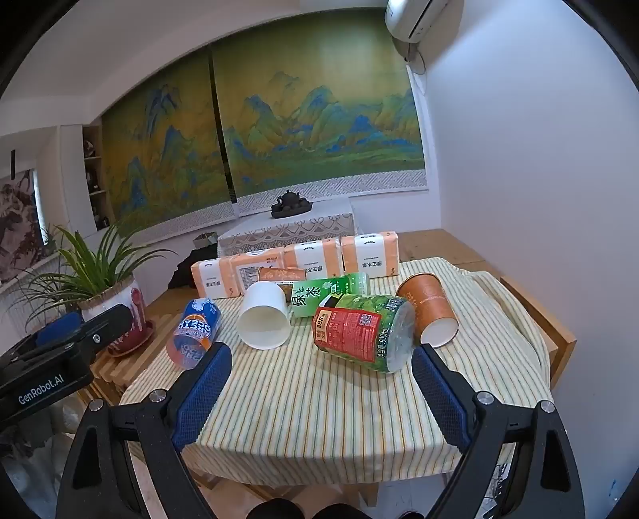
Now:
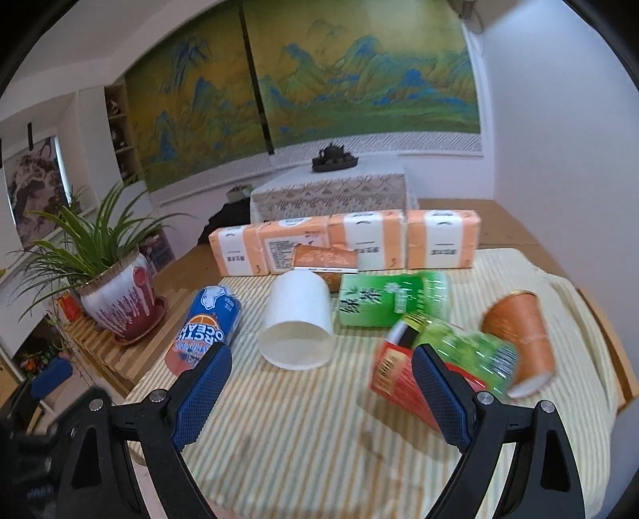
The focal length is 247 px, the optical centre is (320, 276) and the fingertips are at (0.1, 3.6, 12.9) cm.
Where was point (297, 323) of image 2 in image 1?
[264, 308]
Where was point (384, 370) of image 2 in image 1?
[319, 324]
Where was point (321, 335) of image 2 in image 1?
[280, 324]
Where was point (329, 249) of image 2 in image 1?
[284, 269]
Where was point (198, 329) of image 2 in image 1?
[192, 322]
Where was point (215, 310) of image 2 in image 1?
[204, 311]
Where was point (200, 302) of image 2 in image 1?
[191, 307]
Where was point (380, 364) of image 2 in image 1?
[316, 321]
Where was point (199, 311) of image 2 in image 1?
[191, 312]
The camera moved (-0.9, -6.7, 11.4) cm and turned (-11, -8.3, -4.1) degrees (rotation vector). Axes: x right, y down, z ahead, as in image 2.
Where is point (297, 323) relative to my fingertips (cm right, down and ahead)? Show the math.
Same point in image 1: (264, 308)
Lens distortion: small
Corrected for the turn = (264, 308) rotated by (11, 8.3, 4.1) degrees = (301, 257)
Shift in y = 257 - 323 = -66 px
Pixels from centre = 257 - 276 = -19 px
Depth = (focal length · move down - pixels from centre · move ahead) / shift = (247 · (-6.7) - (-19) · 11.4) / (-66) = (-1654.9 - (-216.6)) / (-66) = -1438.3 / (-66) = 21.8 cm
Right of the camera = (x - centre x) · depth / focal length = (297 - 320) · 21.8 / 247 = -2.0 cm
Down from the camera = (y - centre y) · depth / focal length = (323 - 276) · 21.8 / 247 = 4.1 cm
Offset = (right, down, depth) - fingertips = (-2.0, 4.1, 21.8) - (0.1, 3.6, 12.9) = (-2.1, 0.5, 8.9) cm
Between the fingers? no
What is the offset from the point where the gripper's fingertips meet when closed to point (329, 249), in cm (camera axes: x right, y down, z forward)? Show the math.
Same point in image 1: (284, 269)
Lens distortion: small
Corrected for the turn = (284, 269) rotated by (11, 8.3, 4.1) degrees = (322, 220)
Shift in y = 220 - 249 = -29 px
Pixels from centre = 220 - 276 = -56 px
Depth = (focal length · move down - pixels from centre · move ahead) / shift = (247 · (-6.7) - (-56) · 11.4) / (-29) = (-1654.9 - (-638.4)) / (-29) = -1016.5 / (-29) = 35.1 cm
Right of the camera = (x - centre x) · depth / focal length = (329 - 320) · 35.1 / 247 = 1.3 cm
Down from the camera = (y - centre y) · depth / focal length = (249 - 276) · 35.1 / 247 = -3.8 cm
Offset = (right, down, depth) - fingertips = (1.3, -3.8, 35.1) - (0.1, 3.6, 12.9) = (1.2, -7.4, 22.2) cm
Between the fingers? no
